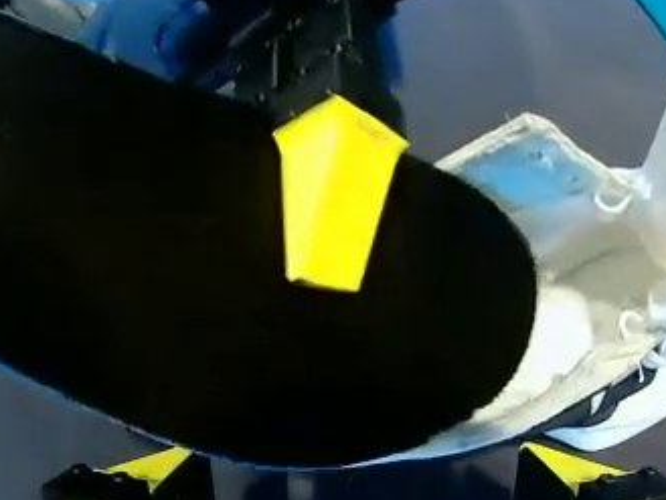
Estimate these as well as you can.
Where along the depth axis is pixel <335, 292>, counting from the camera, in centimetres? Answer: 9.4 cm
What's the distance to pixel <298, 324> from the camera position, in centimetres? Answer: 8.8 cm
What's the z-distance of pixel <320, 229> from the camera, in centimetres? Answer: 8.9 cm
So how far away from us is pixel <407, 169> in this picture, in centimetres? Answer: 10.8 cm
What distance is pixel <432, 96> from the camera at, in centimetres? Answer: 27.2 cm
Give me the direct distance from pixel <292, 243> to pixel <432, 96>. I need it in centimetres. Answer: 22.3 cm
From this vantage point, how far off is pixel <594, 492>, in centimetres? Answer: 6.6 cm
